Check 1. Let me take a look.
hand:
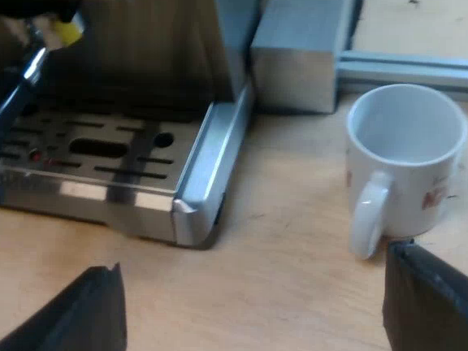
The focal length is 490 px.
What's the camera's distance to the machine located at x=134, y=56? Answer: 17.7 inches.
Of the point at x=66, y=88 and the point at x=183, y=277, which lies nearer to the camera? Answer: The point at x=183, y=277.
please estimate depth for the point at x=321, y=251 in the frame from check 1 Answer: 16.0 inches.
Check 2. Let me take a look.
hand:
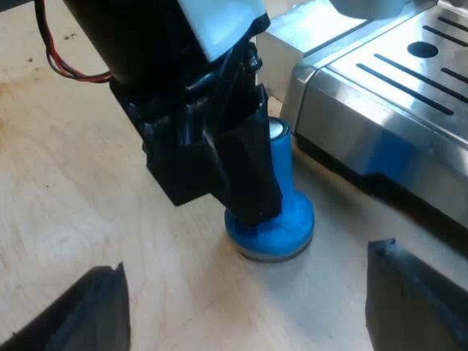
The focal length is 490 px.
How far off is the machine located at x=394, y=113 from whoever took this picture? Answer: 10.5 inches.
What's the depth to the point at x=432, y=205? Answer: 10.2 inches.
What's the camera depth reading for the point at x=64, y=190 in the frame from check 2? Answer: 12.9 inches.
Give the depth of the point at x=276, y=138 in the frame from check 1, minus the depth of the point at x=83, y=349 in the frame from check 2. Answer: 15.8 inches.
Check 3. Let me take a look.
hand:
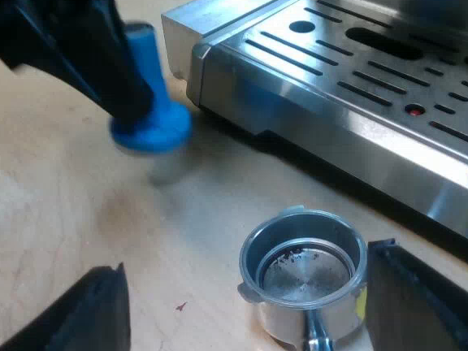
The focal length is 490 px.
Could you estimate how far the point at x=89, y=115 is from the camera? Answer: 15.4 inches.
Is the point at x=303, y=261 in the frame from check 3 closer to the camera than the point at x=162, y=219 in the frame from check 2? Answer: Yes.
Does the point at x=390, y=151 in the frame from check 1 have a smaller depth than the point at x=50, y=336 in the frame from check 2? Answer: No.
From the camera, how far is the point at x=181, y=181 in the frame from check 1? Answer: 15.7 inches.
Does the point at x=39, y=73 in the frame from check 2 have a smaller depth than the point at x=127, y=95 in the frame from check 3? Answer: No.
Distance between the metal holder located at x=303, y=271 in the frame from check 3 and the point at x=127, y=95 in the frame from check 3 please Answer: 5.3 inches.
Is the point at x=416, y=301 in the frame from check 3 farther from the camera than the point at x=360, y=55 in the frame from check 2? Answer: No.
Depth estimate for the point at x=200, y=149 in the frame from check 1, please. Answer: 16.6 inches.
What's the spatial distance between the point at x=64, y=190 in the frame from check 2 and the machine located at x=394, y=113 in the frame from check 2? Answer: 8.3 inches.
